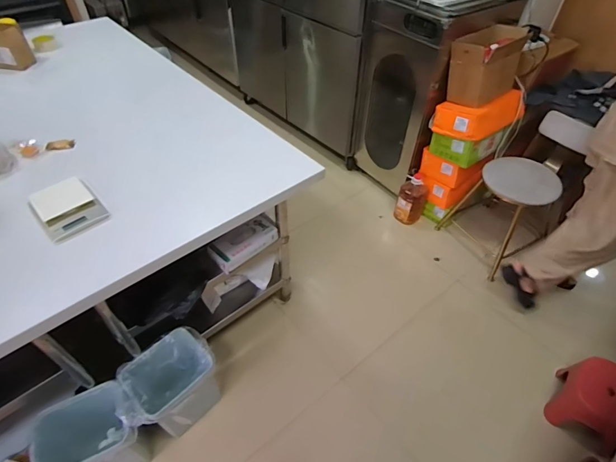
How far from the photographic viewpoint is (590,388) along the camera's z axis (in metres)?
1.397

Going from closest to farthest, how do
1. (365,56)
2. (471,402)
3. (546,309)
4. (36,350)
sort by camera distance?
1. (36,350)
2. (471,402)
3. (546,309)
4. (365,56)

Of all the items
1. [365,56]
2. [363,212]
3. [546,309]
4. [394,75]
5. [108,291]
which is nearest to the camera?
[108,291]

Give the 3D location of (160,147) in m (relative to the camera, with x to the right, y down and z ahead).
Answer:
(-0.516, -0.291, 1.303)

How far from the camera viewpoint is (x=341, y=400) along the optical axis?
5.138ft

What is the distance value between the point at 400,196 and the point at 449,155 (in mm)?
408

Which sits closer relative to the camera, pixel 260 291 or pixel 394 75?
pixel 260 291

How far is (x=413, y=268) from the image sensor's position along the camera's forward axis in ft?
8.043

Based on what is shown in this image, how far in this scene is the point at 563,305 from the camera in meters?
1.741

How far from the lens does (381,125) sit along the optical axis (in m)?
2.444

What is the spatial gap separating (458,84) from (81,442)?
213.1cm

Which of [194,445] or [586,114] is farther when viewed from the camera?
[586,114]

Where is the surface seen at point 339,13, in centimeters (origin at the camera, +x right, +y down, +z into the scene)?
(16.7, -116.2, 198.9)

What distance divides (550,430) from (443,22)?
5.631 feet

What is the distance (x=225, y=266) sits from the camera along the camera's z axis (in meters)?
1.351

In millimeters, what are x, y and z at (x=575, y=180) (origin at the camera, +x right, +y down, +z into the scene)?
(1334, -250, 1859)

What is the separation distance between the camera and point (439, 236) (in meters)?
2.285

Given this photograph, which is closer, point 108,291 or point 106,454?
point 108,291

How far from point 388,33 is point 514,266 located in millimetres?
1307

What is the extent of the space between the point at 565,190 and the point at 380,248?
3.694 feet

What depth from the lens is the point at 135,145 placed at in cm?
125.8

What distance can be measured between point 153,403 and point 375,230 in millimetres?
1761

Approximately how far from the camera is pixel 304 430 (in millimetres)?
1504
